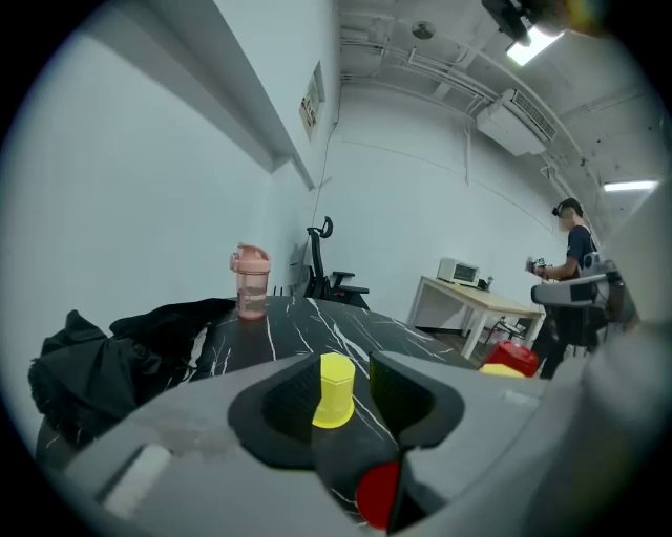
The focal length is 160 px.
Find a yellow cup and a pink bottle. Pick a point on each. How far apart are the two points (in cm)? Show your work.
Yellow cup: pixel (334, 411), depth: about 14.7 cm
Pink bottle: pixel (250, 263), depth: about 32.7 cm
Difference in the image plane: about 26.4 cm
Depth difference = 32.7 - 14.7 = 18.0 cm
Distance = sqrt(difference in the image plane^2 + depth difference^2) = sqrt(26.4^2 + 18.0^2) = 32.0 cm
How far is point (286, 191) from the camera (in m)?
0.94
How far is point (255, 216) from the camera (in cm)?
85.0
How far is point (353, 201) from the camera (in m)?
1.58
